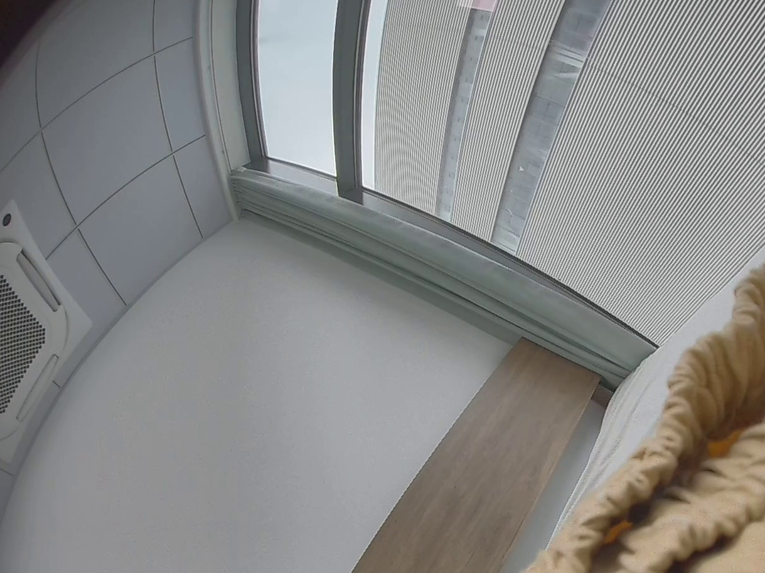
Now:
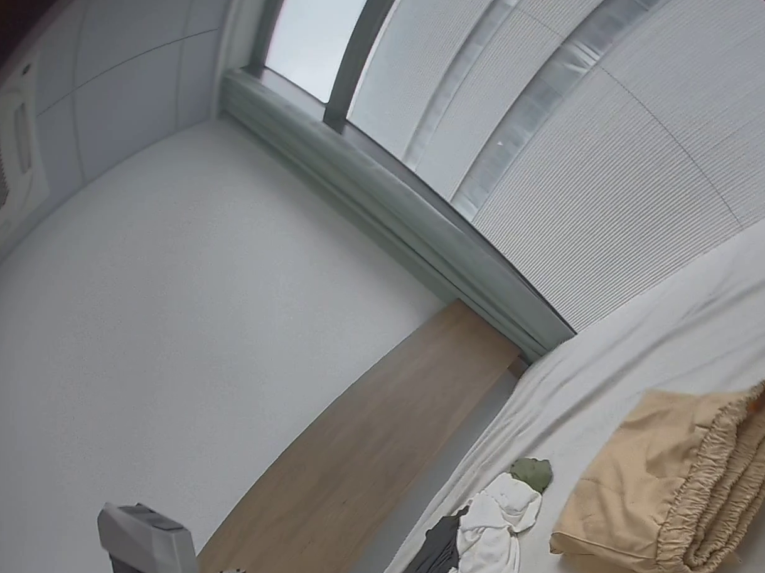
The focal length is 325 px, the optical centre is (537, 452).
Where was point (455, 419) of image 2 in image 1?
[546, 469]
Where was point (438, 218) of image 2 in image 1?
[481, 261]
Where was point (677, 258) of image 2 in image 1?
[751, 237]
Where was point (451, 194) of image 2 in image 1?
[489, 232]
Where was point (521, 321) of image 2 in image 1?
[594, 346]
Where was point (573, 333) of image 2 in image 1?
[654, 346]
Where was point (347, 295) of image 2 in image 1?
[410, 361]
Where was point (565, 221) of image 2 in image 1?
[614, 228]
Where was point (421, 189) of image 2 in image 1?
[455, 235]
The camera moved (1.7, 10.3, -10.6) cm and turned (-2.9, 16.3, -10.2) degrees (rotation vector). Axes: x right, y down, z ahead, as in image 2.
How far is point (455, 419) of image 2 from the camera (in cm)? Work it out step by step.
Same point in image 1: (546, 469)
Lens distortion: small
Corrected for the turn = (546, 469) rotated by (2.9, -16.3, 10.2) degrees = (450, 446)
Parallax in y = 446 - 419 = 27 px
Pixels from centre = 446 - 452 = -6 px
Depth = (focal length * move down - pixels from centre * move ahead) / parallax = (325 * 10.3 - (-6) * (-10.6)) / 27 = (3347.5 - 63.6) / 27 = 3283.9 / 27 = 121.6 cm
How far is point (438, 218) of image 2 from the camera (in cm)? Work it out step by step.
Same point in image 1: (481, 261)
Lens distortion: too large to triangulate
Estimated depth: about 109.8 cm
